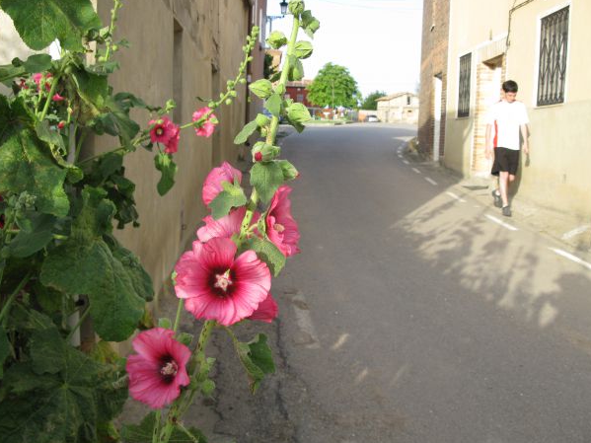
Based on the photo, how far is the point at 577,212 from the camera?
9622mm

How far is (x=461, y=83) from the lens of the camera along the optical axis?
17067 mm

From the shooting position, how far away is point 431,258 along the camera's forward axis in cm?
771

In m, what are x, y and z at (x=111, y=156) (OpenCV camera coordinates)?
(-0.61, -0.21, 2.29)

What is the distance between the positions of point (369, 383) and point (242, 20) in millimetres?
15004

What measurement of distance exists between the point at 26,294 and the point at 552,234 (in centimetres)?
825

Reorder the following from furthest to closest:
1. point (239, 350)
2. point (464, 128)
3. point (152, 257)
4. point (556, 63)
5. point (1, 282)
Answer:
point (464, 128)
point (556, 63)
point (152, 257)
point (1, 282)
point (239, 350)

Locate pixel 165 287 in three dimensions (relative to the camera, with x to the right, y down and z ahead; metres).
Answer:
(-1.10, 0.56, 5.89)

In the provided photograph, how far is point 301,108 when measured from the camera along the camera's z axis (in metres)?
1.31

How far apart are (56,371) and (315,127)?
45238 mm

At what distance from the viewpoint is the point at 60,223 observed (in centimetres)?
161

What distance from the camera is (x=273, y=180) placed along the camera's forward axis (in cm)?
129

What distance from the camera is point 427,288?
639cm

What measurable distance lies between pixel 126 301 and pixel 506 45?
13024 millimetres

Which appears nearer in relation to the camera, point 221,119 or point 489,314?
point 489,314

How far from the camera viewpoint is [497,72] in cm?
1514

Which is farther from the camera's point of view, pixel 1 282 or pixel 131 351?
pixel 131 351

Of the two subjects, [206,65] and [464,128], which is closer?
[206,65]

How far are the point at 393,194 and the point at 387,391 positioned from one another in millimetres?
9116

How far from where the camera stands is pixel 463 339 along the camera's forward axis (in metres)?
5.01

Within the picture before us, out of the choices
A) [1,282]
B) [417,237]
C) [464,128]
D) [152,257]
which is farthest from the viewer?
[464,128]

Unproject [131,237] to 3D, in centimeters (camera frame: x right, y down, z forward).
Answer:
(-101, 10, 429)

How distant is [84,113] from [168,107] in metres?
0.67
